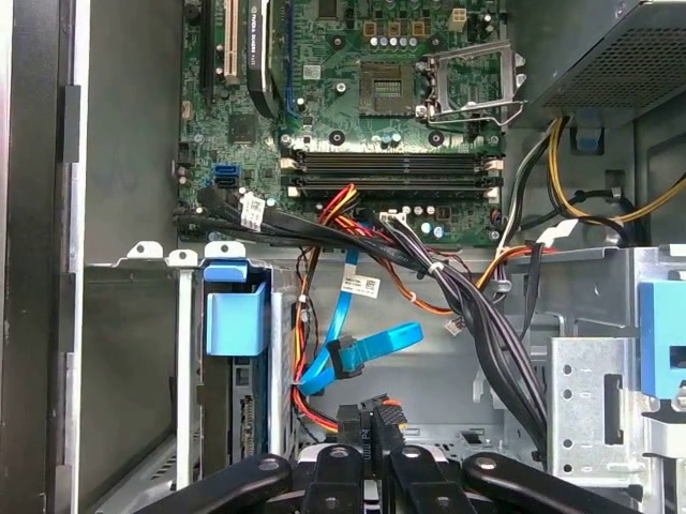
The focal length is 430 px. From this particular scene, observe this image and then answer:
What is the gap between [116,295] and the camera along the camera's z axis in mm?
244

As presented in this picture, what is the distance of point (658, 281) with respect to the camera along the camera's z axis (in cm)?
16.8

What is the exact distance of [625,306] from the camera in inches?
7.08

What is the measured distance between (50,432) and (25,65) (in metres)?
0.144

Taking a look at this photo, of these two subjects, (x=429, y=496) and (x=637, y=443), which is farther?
(x=637, y=443)

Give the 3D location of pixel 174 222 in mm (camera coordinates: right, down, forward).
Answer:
(-119, -28, 304)

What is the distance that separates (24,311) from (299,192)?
0.181 meters

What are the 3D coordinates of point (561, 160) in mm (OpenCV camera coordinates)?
(173, -80, 332)

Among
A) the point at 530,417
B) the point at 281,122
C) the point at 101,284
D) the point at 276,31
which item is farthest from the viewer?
the point at 281,122

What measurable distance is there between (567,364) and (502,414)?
7.18 inches

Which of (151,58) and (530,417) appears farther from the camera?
(151,58)

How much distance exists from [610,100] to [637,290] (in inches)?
6.68

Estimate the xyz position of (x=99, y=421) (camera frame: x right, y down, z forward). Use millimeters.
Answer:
(-124, 82, 217)

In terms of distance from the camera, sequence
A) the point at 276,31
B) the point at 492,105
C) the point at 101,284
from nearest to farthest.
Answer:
the point at 101,284 → the point at 276,31 → the point at 492,105

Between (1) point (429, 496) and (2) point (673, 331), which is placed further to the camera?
(2) point (673, 331)

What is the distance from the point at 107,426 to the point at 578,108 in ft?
1.168

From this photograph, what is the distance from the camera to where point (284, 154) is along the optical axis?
0.303 m

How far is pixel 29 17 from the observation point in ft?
0.545

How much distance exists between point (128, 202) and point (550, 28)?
0.909ft

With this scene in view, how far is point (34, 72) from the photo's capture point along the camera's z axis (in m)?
0.166

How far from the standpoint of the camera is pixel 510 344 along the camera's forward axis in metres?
0.228

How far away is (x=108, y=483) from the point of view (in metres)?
0.219

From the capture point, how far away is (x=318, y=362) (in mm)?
247
